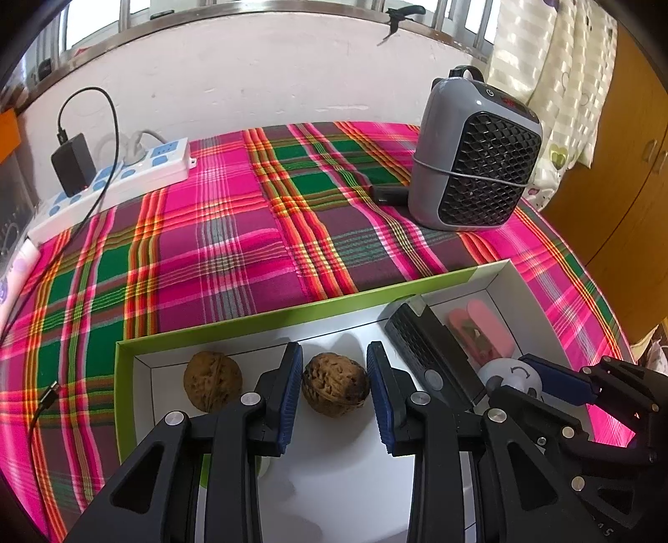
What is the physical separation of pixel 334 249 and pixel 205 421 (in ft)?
0.47

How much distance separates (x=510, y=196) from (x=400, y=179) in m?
0.12

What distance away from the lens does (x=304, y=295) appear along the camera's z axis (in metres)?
0.16

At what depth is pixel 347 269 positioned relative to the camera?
174 millimetres

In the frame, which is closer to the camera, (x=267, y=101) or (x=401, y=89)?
(x=267, y=101)

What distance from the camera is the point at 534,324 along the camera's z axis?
13.2 centimetres

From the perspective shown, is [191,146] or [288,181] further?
[191,146]

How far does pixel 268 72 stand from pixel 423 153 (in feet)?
1.04

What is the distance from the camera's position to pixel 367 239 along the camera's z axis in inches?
7.53

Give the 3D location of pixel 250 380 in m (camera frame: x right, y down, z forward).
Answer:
(-0.043, 0.050, 0.121)

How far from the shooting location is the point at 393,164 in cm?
28.1

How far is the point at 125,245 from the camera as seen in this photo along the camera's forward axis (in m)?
0.17

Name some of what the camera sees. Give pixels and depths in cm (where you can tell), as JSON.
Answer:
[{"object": "walnut", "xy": [335, 383], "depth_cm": 10.6}, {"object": "shallow box", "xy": [234, 324], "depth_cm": 10.5}, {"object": "power strip", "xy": [117, 182]}]

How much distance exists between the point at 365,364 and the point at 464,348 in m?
0.07

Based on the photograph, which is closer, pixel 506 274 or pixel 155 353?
pixel 155 353

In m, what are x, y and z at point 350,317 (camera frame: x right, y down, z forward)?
(0.008, 0.017, 0.131)

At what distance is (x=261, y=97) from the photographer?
321 millimetres

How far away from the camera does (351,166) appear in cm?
26.4
